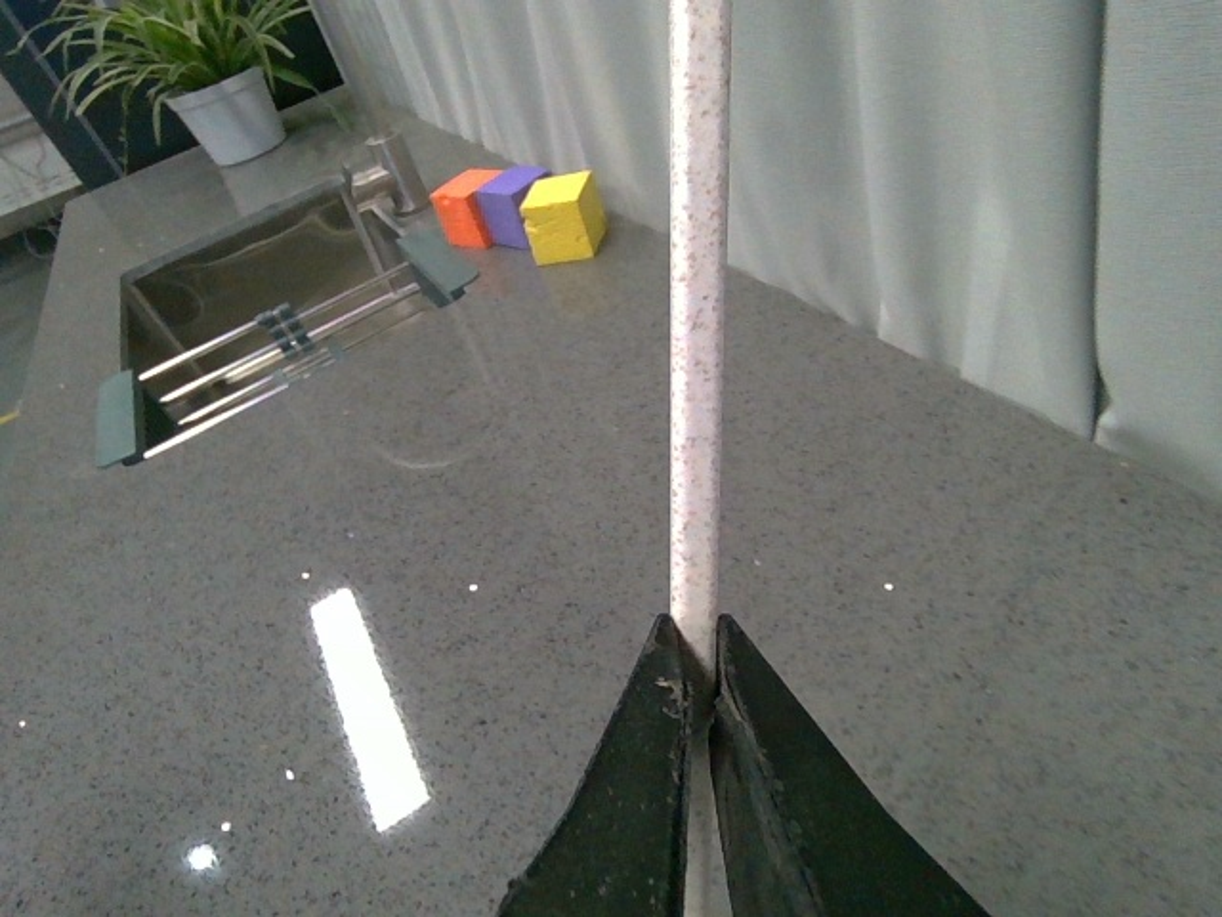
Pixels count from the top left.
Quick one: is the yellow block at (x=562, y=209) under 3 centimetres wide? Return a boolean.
False
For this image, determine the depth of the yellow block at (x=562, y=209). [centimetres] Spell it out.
Sixty-eight centimetres
